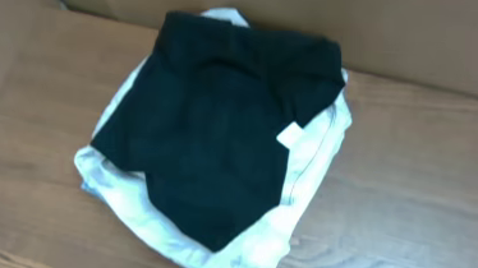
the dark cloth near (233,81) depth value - 47.8 cm
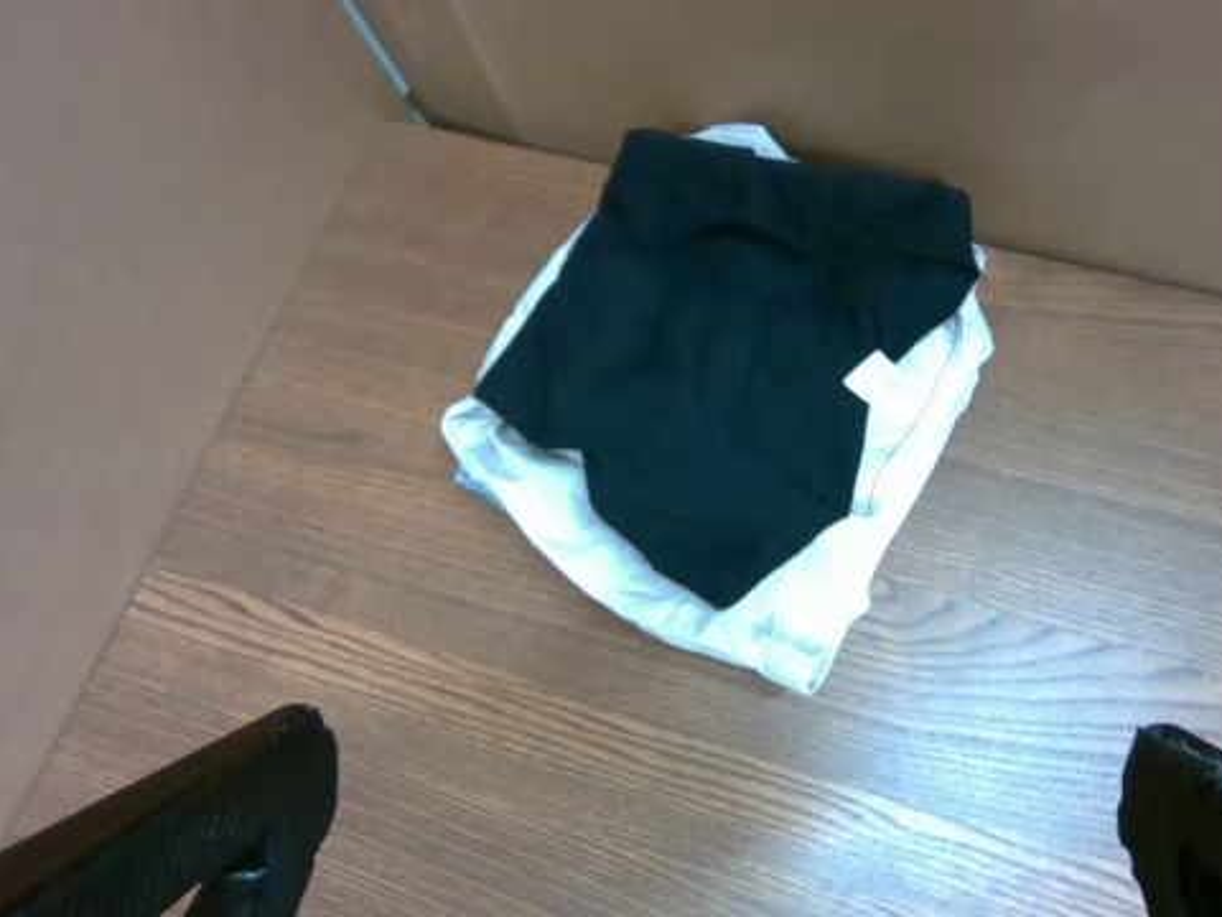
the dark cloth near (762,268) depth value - 47.9 cm
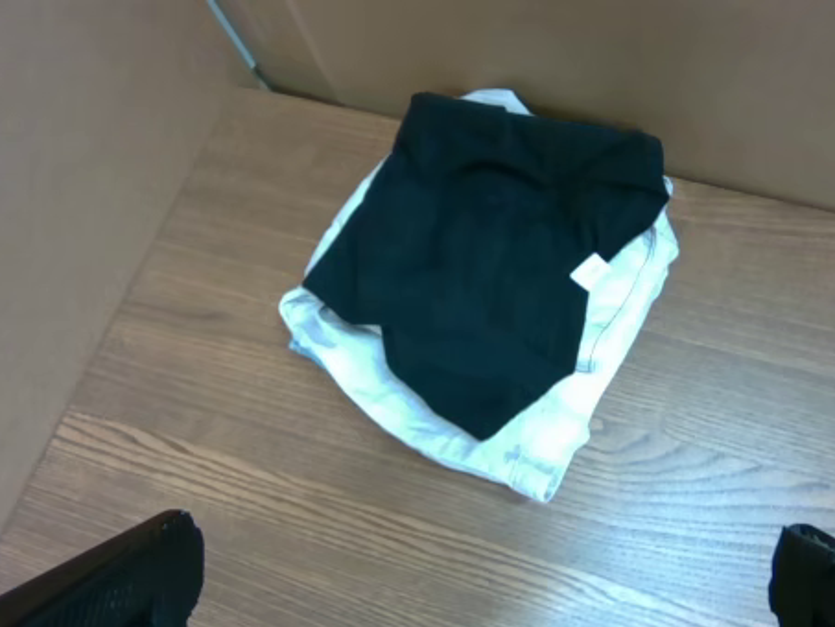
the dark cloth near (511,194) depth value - 47.9 cm
